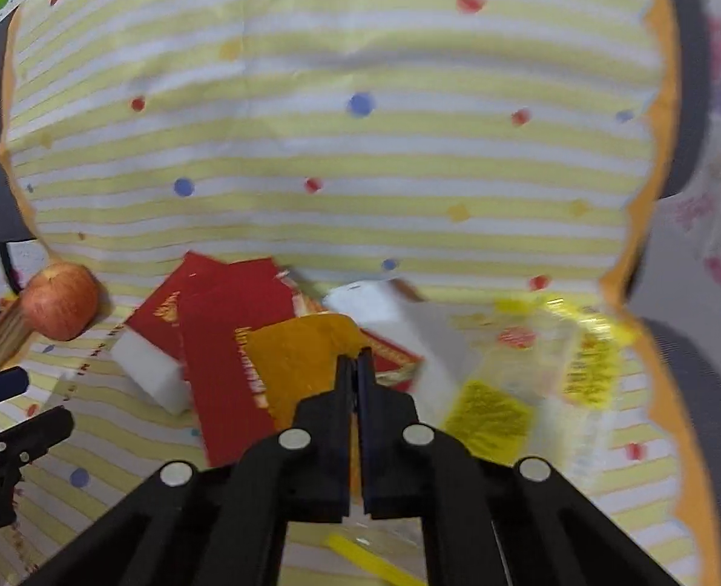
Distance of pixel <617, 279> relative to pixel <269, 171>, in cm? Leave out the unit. 28.9
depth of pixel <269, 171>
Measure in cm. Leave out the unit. 23.1
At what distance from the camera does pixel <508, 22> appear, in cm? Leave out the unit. 16.9
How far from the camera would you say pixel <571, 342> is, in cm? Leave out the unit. 21.8
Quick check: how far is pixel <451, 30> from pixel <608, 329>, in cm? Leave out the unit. 22.2
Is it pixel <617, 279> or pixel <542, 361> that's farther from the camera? pixel <617, 279>
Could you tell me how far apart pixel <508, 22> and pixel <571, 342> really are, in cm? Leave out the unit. 20.7
